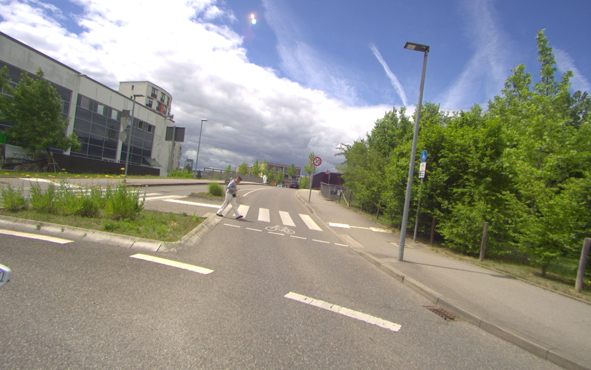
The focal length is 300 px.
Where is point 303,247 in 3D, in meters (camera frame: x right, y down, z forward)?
(0.19, 1.37, 8.04)

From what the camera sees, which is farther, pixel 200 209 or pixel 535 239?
pixel 200 209

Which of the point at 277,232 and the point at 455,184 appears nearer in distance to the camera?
the point at 277,232

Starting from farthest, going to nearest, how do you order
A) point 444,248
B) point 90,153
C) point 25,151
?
point 90,153 > point 25,151 > point 444,248

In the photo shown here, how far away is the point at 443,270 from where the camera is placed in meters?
6.85

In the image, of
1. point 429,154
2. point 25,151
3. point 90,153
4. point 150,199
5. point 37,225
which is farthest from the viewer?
point 90,153

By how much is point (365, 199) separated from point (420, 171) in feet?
21.7

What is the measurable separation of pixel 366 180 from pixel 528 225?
1050cm

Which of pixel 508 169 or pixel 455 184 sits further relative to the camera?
pixel 455 184

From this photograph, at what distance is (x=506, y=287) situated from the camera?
19.6ft

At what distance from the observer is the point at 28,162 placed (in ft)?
68.8

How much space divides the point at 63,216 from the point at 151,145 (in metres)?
43.4

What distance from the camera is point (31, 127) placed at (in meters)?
20.6

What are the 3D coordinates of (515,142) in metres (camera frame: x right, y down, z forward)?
(7.87, -1.75, 10.93)

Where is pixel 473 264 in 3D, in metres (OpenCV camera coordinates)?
(4.70, 1.81, 8.09)

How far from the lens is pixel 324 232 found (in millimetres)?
11050

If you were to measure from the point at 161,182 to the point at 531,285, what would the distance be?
2108cm

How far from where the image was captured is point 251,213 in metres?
13.2

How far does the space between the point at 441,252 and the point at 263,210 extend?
8263mm

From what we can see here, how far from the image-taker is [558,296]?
5.64 m

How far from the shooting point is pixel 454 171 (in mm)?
10126

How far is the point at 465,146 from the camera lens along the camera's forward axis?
10519 mm

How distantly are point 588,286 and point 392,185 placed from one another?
6.80 m
